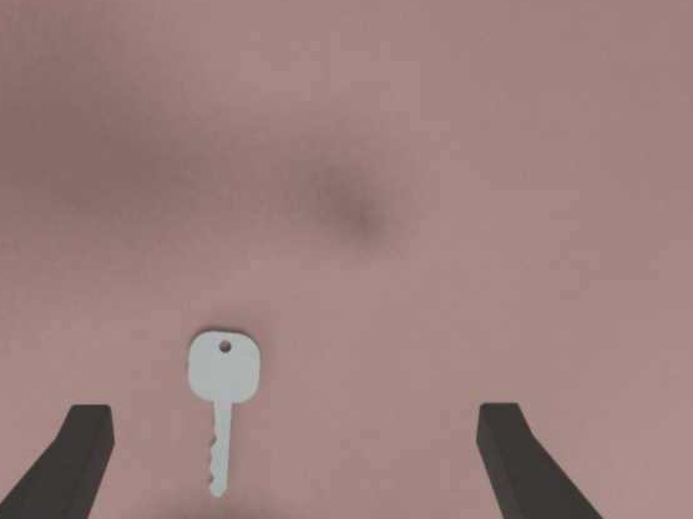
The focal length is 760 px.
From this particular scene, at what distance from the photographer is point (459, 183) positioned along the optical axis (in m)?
0.230

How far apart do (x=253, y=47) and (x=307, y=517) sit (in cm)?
15.0

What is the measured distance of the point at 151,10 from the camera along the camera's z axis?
0.226 meters

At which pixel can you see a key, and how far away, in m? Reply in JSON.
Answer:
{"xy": [223, 387], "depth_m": 0.238}

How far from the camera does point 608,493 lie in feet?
0.792

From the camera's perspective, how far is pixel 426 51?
22.5 centimetres

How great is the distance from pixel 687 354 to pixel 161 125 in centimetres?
17.6

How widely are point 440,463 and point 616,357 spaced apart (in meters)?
0.064

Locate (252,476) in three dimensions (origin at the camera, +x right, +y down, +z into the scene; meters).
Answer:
(-0.031, 0.071, 0.245)

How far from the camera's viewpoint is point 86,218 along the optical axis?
0.772ft

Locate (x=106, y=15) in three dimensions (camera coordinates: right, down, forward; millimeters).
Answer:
(-72, -74, 227)

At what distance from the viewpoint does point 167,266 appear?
0.236 meters

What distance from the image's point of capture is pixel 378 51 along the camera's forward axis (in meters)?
0.226

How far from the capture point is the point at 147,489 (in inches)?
9.70
